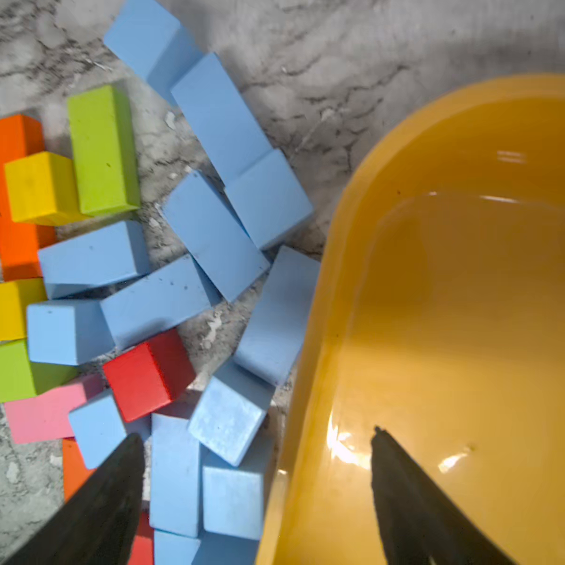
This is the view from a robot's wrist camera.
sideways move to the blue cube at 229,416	Left: 1.5 cm.
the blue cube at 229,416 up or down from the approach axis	Down.
